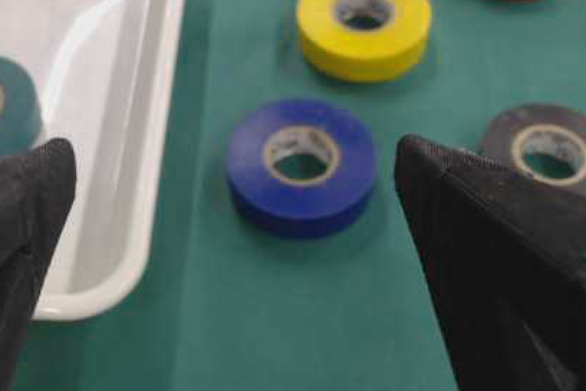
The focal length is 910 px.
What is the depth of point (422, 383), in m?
0.392
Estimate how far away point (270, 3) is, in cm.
54.8
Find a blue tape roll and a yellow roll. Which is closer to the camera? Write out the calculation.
Blue tape roll: pixel (315, 207), depth: about 43.1 cm
Yellow roll: pixel (364, 16), depth: about 53.3 cm
Compare the depths: 43.1 < 53.3
Closer: blue tape roll
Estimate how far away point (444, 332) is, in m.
0.142
